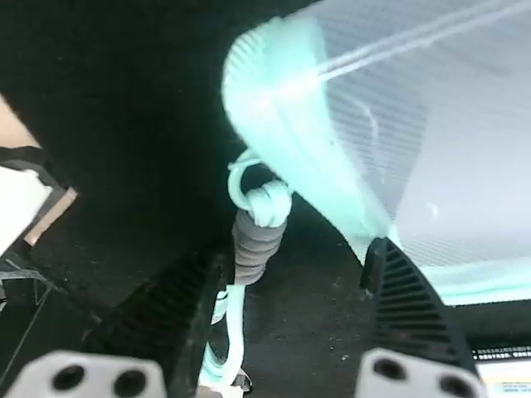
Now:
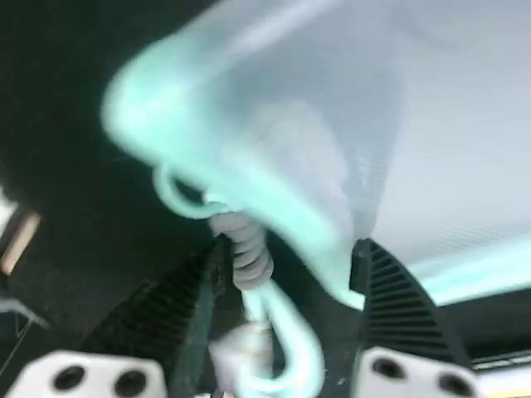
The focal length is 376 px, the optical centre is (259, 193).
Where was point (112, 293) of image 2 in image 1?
[138, 270]
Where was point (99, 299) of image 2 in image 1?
[122, 274]
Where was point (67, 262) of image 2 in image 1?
[97, 238]
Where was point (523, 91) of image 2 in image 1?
out of view
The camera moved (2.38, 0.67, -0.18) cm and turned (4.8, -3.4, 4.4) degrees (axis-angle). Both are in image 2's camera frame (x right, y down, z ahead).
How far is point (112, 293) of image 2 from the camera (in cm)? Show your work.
Match in image 1: (138, 270)
Lens distortion: small
Corrected for the turn = (138, 270) rotated by (-4.8, 3.4, -4.4) degrees = (167, 310)
Shift in x = 167 - 112 = 55 px
Pixels from centre = 167 - 259 = -92 px
Depth = (focal length · move right - pixels from centre · move ahead) / shift = (376 · 2.38 - (-92) · (-0.18)) / 55 = (894.88 - 16.56) / 55 = 878.32 / 55 = 16.0 cm
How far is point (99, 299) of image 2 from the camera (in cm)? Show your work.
Match in image 1: (122, 274)
Lens distortion: small
Corrected for the turn = (122, 274) rotated by (-4.8, 3.4, -4.4) degrees = (152, 315)
Shift in x = 152 - 99 = 53 px
Pixels from centre = 152 - 259 = -107 px
Depth = (focal length · move right - pixels from centre · move ahead) / shift = (376 · 2.38 - (-107) · (-0.18)) / 53 = (894.88 - 19.26) / 53 = 875.62 / 53 = 16.5 cm
